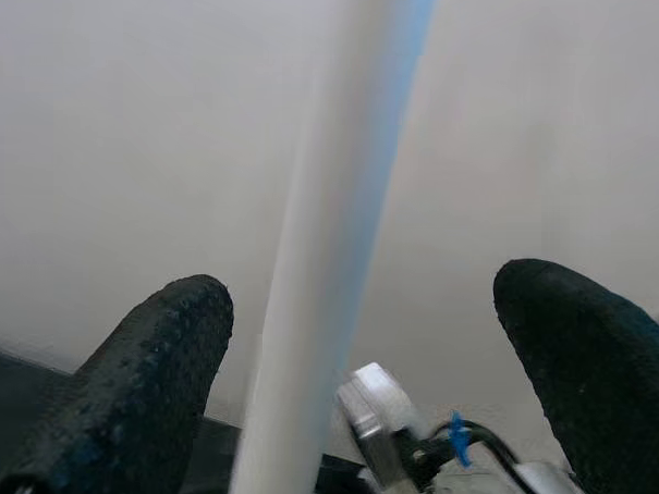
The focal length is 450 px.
In this image, the depth of the spot at x=602, y=384 is roughly 69mm.
The range from the camera to the spot at x=495, y=14 is 375mm.
The nearer to the camera, of the spot at x=516, y=87 and the spot at x=81, y=223, is the spot at x=516, y=87.
Between the spot at x=476, y=181 and the spot at x=96, y=354, the one that comes first in depth is the spot at x=96, y=354.
Measured from the camera, the spot at x=88, y=225 is 460mm away.
